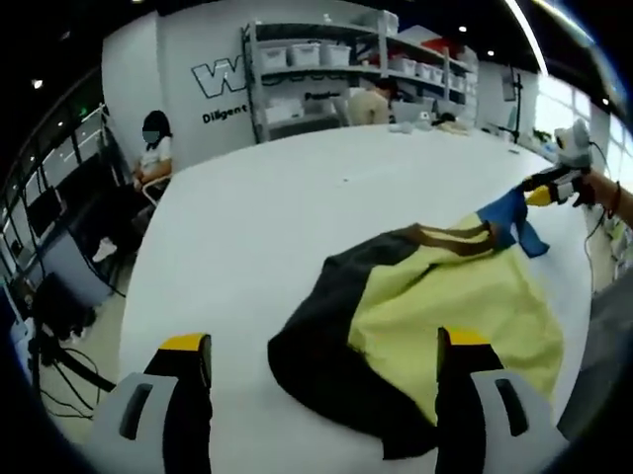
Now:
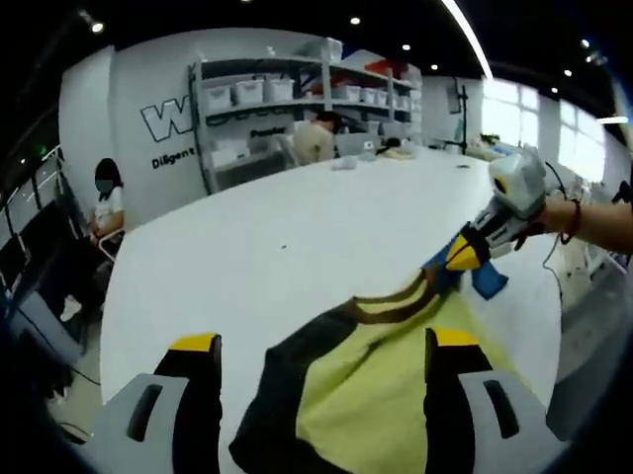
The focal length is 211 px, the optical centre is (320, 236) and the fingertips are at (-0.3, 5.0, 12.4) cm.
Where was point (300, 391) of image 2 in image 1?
[361, 290]
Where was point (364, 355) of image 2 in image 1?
[426, 270]
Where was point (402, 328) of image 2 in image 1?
[457, 261]
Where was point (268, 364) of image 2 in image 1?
[326, 270]
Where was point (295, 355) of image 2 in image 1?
[358, 260]
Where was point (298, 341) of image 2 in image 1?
[361, 250]
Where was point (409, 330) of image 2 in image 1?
[464, 264]
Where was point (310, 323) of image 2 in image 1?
[371, 240]
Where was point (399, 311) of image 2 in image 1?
[459, 244]
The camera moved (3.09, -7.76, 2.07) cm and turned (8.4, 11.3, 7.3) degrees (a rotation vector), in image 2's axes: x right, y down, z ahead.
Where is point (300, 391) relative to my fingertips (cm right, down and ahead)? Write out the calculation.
Match in image 1: (361, 290)
Lens distortion: too large to triangulate
Depth: about 16.8 cm
Right of the camera: about -2.1 cm
Down from the camera: about 15.5 cm
Offset = (right, down, depth) - fingertips = (-2.1, 15.5, 16.8) - (-0.3, 5.0, 12.4) = (-1.8, 10.5, 4.4) cm
Is that point where the fingertips would close? no
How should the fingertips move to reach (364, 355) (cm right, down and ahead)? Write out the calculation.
Match in image 1: (426, 270)
Lens distortion: too large to triangulate
Depth: about 21.4 cm
Right of the camera: about 5.1 cm
Down from the camera: about 13.8 cm
Offset = (right, down, depth) - fingertips = (5.1, 13.8, 21.4) - (-0.3, 5.0, 12.4) = (5.4, 8.8, 9.0) cm
Is that point where the fingertips would close? no
